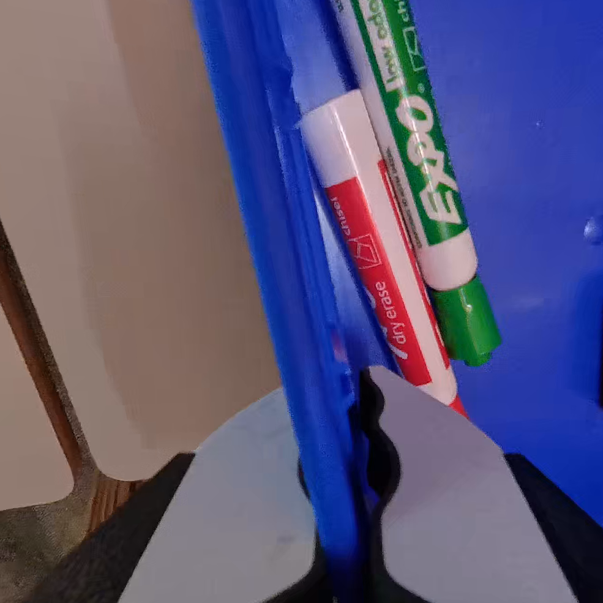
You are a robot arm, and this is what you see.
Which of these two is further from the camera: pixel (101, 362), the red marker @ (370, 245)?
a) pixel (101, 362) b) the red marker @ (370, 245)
a
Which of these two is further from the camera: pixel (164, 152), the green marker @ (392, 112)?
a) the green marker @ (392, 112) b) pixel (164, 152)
b
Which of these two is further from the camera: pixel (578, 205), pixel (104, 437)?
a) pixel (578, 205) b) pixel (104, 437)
b
